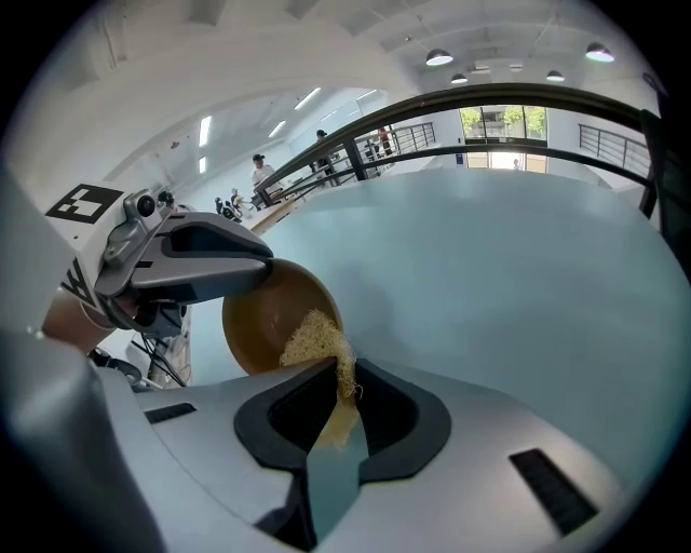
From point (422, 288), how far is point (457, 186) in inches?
12.31

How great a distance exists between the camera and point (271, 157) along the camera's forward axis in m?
4.585

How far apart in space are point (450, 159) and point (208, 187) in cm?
794.8

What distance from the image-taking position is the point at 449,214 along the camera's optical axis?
9.48 inches

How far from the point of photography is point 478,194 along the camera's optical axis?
24.7 cm

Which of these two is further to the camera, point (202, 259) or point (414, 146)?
point (414, 146)

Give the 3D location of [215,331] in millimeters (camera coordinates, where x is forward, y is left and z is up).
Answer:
(275, 266, -108)

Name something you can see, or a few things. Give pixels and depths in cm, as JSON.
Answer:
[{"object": "brown bowl", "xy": [259, 324], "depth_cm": 14.4}]

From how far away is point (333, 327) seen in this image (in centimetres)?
12.2

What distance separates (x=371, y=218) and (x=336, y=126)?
233.02 inches

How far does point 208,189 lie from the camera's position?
393.0cm

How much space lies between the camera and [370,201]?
0.412m

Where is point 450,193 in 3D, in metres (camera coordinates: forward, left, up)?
(0.288, -0.225, 0.180)

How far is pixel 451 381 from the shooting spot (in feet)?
0.320

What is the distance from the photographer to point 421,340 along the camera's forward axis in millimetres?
131

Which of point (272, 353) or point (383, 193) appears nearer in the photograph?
point (272, 353)

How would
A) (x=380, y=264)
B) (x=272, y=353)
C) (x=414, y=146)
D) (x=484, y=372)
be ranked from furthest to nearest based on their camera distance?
(x=414, y=146) → (x=380, y=264) → (x=272, y=353) → (x=484, y=372)

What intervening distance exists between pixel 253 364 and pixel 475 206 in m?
0.393
